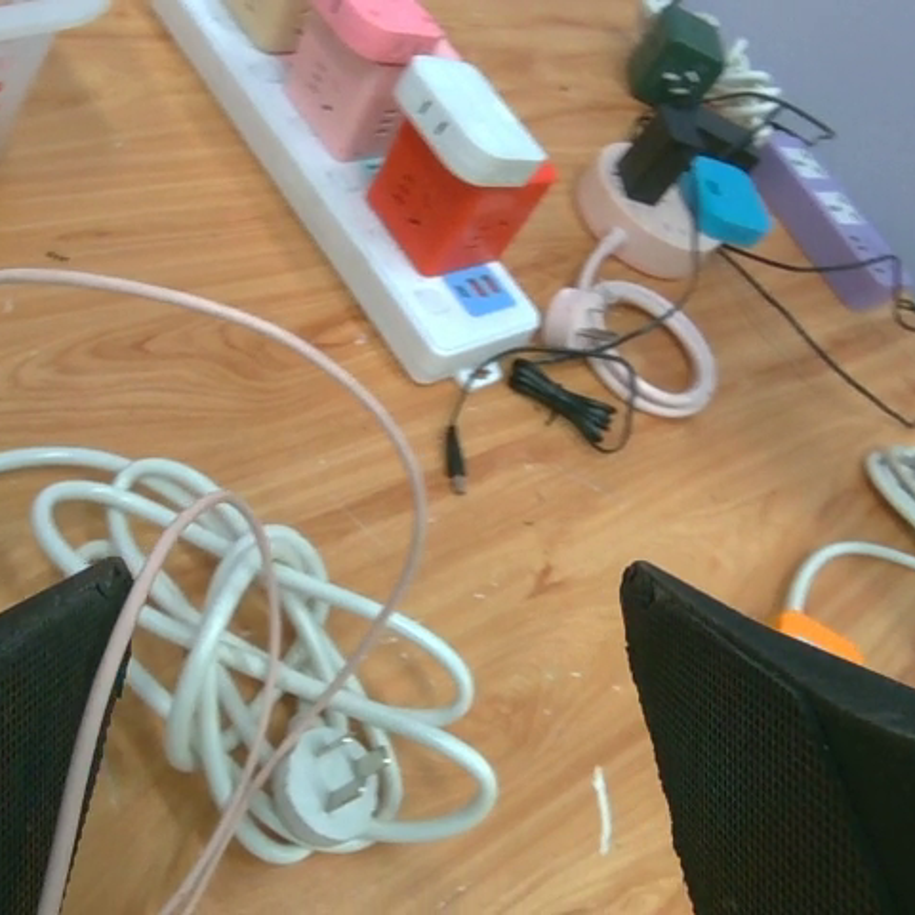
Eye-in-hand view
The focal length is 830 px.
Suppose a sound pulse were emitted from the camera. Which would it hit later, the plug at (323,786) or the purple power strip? the purple power strip
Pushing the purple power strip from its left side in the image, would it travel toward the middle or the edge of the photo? the edge
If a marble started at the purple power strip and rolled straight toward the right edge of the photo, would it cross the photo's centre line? no
